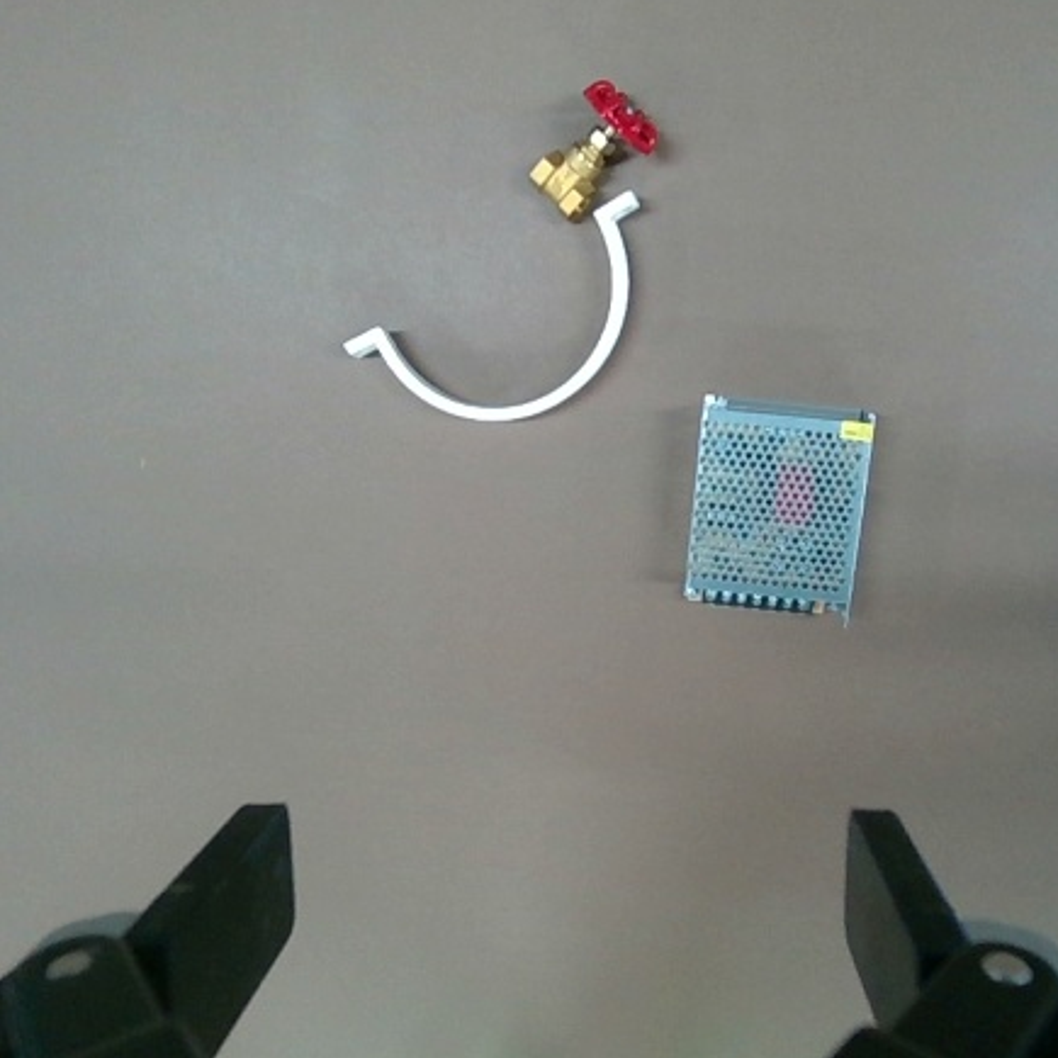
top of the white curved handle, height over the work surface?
Measured up from the work surface, the highest point of the white curved handle is at 2.3 centimeters.
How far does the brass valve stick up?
As it sits, the brass valve is 4.4 centimeters tall.
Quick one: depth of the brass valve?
The brass valve sits 54.9 centimeters from the camera.
